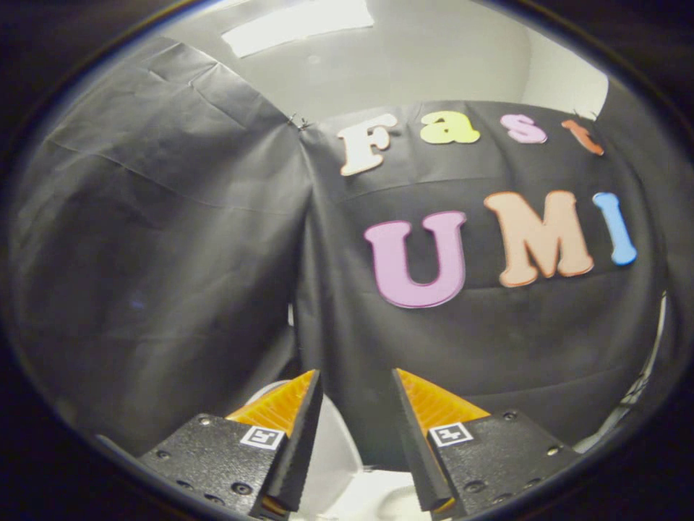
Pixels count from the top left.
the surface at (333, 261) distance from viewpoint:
713 mm
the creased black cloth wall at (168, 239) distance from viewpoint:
391 mm
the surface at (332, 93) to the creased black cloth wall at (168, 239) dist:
1433 mm
